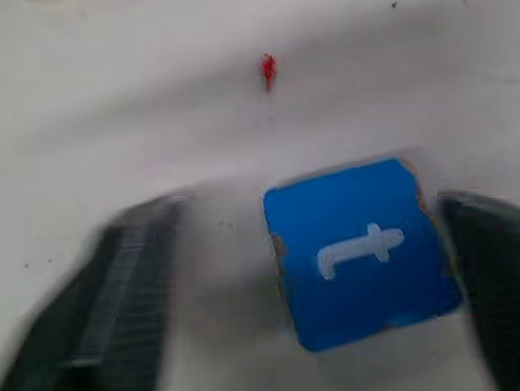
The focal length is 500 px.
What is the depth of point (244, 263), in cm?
10.6
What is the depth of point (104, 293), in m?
0.067
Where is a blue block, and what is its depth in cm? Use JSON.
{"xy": [356, 238], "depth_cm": 9.9}
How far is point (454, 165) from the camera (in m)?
0.114
